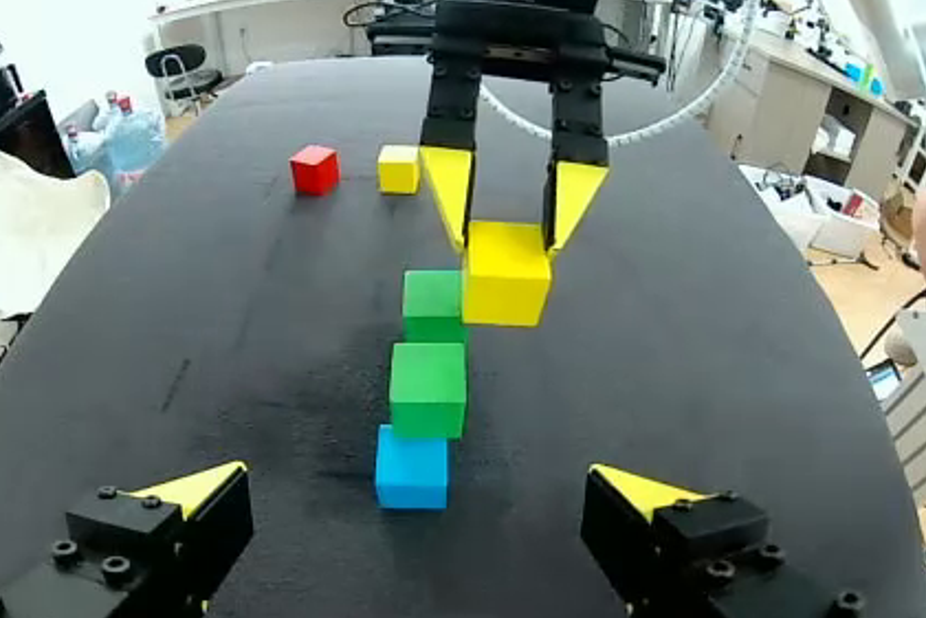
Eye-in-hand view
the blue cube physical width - 3.0 cm
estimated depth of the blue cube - 18.7 cm
